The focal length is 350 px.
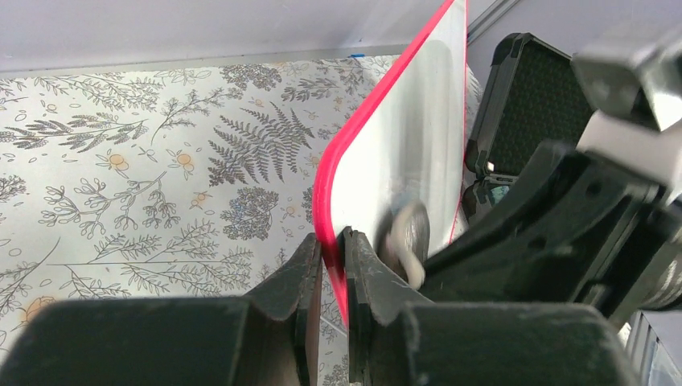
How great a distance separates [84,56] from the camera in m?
0.333

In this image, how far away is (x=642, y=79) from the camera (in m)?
0.138

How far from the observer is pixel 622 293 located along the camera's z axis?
15.7 centimetres

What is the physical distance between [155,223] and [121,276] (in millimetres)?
51

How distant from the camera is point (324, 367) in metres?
0.345

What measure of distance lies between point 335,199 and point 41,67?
35.4 centimetres

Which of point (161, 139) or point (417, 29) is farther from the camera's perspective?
point (417, 29)

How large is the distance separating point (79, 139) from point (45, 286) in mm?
128

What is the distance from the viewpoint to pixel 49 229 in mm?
267

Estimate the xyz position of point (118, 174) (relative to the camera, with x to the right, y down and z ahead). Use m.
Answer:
(-0.202, -0.020, 0.309)

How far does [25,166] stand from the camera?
0.899 ft

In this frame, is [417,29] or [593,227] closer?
[593,227]

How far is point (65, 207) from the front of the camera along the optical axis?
27.8 cm

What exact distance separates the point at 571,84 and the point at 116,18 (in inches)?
26.78

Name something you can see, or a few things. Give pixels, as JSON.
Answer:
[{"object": "whiteboard", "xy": [402, 161]}]

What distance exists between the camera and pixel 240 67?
0.432 m

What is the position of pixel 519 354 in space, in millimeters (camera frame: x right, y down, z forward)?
(16, 14, 31)

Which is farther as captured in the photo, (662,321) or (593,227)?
(662,321)
